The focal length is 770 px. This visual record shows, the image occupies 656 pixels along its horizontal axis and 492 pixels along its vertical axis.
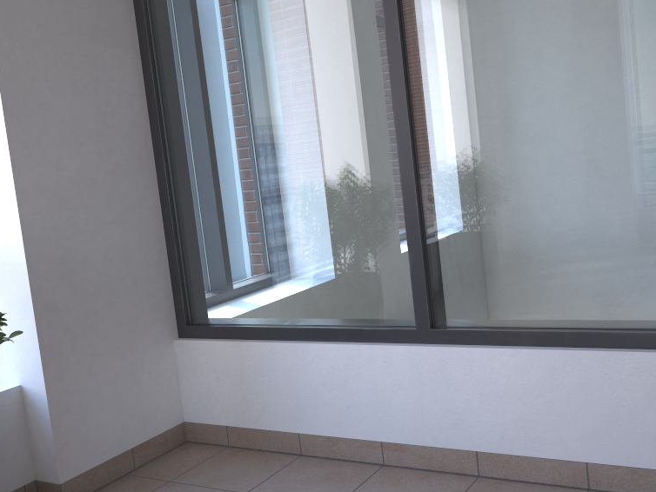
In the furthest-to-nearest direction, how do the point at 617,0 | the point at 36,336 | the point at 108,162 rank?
the point at 108,162 → the point at 36,336 → the point at 617,0

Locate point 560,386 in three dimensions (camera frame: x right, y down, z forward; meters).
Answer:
(0.81, 0.49, 2.73)

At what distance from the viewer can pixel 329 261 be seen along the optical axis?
3.20 meters

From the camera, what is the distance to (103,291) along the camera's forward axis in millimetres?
3273

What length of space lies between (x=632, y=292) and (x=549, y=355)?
35 cm

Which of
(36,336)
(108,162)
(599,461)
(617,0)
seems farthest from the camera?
(108,162)

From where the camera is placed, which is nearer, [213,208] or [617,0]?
[617,0]

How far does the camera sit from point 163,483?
3.19 m

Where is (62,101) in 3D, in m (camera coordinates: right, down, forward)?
(-1.09, -0.59, 3.13)

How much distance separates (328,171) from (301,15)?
0.64 m

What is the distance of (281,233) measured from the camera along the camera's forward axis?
3.31 meters

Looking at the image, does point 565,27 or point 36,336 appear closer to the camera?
point 565,27

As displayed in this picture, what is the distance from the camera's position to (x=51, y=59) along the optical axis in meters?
3.09

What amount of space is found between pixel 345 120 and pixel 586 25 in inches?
37.6

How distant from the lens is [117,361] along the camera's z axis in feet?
10.9

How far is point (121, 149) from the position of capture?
3.40 meters

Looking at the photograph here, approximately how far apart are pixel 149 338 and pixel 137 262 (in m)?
0.36

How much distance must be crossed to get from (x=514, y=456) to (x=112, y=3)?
2.53m

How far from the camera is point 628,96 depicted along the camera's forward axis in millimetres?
2540

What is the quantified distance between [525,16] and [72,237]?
1941mm

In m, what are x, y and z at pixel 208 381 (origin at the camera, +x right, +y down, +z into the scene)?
(-0.55, 0.63, 3.55)

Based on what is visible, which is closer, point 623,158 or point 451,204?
point 623,158

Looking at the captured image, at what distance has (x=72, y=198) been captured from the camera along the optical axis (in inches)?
124
